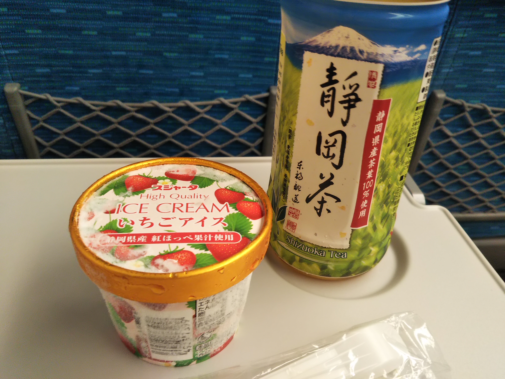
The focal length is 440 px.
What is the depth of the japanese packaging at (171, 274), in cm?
18.3
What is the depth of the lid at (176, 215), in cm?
17.1
